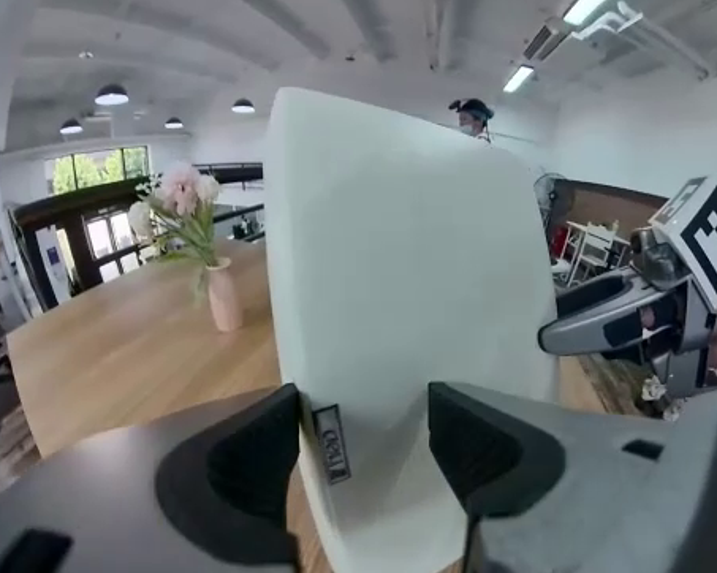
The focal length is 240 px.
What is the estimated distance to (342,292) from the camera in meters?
0.089

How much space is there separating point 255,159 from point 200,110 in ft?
7.484

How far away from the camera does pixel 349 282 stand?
0.091 meters

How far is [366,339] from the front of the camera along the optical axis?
0.301 feet

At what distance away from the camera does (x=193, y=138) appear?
5.436 meters

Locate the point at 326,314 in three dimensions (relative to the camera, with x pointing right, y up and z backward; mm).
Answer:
(-11, -10, -86)

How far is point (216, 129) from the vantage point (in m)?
5.340

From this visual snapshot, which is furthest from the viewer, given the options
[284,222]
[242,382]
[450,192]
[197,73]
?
[197,73]

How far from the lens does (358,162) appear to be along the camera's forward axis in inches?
3.65

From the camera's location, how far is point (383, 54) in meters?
3.703

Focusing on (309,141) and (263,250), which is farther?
(263,250)

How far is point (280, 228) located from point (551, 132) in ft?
21.617

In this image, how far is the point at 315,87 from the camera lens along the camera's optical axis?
457.6 cm

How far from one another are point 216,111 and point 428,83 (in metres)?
5.609

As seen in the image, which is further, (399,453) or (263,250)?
(263,250)

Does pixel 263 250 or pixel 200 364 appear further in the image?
pixel 263 250

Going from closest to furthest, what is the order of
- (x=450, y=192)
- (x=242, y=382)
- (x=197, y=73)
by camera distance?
(x=450, y=192) → (x=242, y=382) → (x=197, y=73)

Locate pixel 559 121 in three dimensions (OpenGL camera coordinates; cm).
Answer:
(439.3, 352.7, -354.1)

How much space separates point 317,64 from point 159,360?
6616mm

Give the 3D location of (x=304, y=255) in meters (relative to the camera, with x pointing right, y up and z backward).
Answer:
(-0.019, 0.011, -0.084)

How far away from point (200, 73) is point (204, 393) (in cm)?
738.0

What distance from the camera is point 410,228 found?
0.101 m

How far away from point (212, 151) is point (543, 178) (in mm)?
8654
